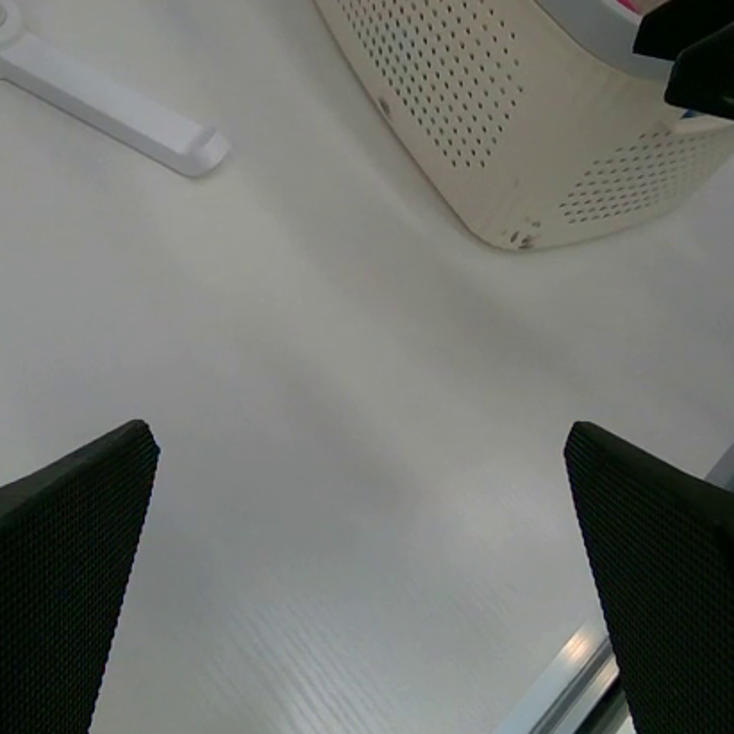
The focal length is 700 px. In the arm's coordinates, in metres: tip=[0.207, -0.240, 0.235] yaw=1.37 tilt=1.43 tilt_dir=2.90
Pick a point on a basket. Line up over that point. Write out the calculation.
Basket: at (484, 43)
Where the gripper would land: (248, 631)
Error right in the picture ≈ 0.093 m
Error up in the picture ≈ 0.306 m
Picture right, in the arm's axes = (cos(yaw), sin(yaw)) = (cos(1.37), sin(1.37)) = (0.199, 0.980)
Picture up, in the arm's axes = (-sin(yaw), cos(yaw)) = (-0.980, 0.199)
Move = error right × picture right + error up × picture up = 0.093 × (0.199, 0.980) + 0.306 × (-0.980, 0.199) = (-0.281, 0.152) m
Target = tip + move = (0.207, -0.240) + (-0.281, 0.152) = (-0.074, -0.088) m
Distance to move = √((-0.281)² + 0.152²) = 0.319 m
Already lined up (within 0.02 m)? 0.319 ≥ 0.02, so no
